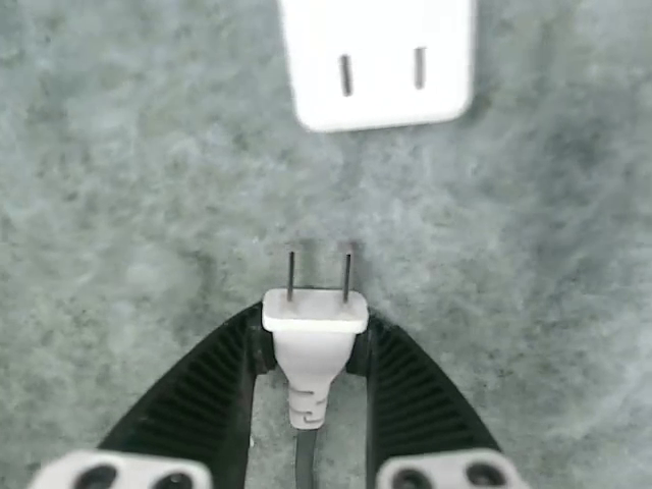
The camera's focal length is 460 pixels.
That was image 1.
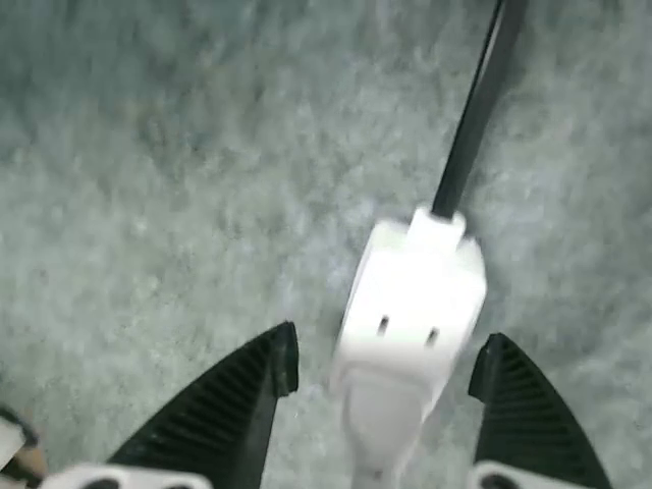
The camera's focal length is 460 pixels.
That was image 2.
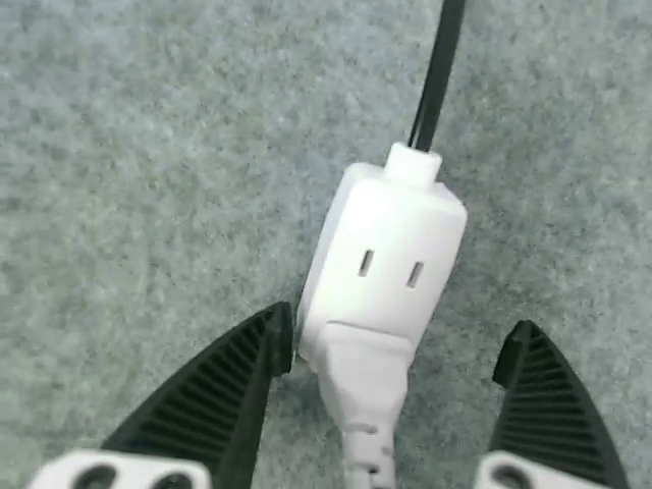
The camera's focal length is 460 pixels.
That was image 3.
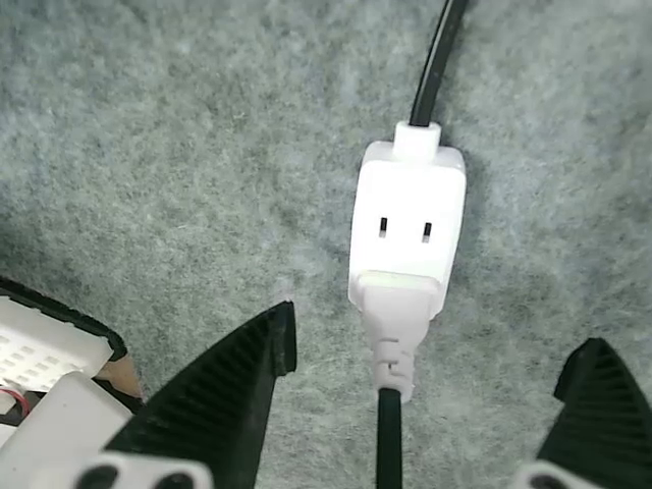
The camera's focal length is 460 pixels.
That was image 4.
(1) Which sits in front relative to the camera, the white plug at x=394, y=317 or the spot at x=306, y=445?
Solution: white plug at x=394, y=317
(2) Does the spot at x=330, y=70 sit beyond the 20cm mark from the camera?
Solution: No
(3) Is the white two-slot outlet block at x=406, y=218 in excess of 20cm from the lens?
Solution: No
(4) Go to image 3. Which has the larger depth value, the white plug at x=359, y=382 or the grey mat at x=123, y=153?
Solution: grey mat
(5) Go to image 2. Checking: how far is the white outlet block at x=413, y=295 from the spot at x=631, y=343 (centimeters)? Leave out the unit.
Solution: 7.1
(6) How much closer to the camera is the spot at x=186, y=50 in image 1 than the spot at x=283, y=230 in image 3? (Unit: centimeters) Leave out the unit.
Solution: 4.2
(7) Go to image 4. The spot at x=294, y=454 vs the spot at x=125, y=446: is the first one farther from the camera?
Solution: Yes
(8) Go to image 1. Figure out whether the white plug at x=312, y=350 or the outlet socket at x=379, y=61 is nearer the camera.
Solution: outlet socket
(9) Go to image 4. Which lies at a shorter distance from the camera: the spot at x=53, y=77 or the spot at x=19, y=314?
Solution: spot at x=53, y=77
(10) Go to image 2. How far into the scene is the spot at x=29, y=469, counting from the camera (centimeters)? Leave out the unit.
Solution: 21.9
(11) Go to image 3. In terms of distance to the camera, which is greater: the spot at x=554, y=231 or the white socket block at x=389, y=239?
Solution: spot at x=554, y=231
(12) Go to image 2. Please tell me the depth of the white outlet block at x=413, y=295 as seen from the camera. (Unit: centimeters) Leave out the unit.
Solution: 11.1
